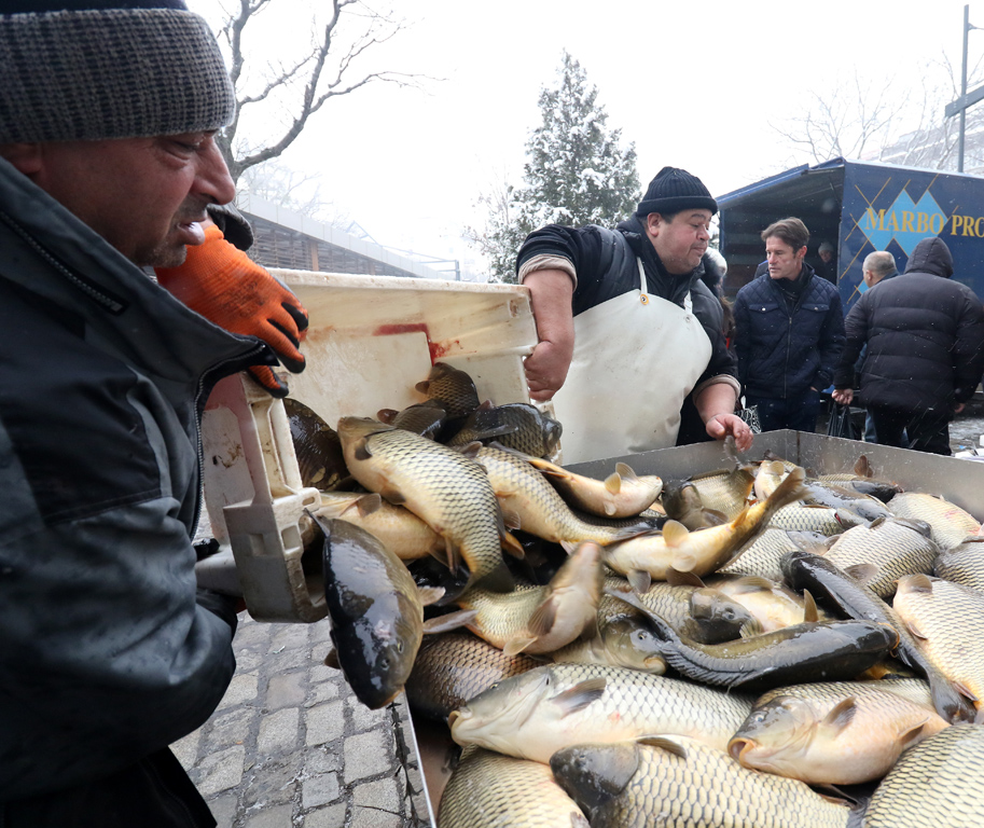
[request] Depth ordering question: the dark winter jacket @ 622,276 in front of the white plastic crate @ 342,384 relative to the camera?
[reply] no
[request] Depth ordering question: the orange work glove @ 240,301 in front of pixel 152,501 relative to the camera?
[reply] no
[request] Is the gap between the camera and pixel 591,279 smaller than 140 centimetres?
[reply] no
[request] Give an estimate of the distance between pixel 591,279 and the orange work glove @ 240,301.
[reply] distance from pixel 591,279 to the orange work glove @ 240,301 is roughly 1039 millimetres
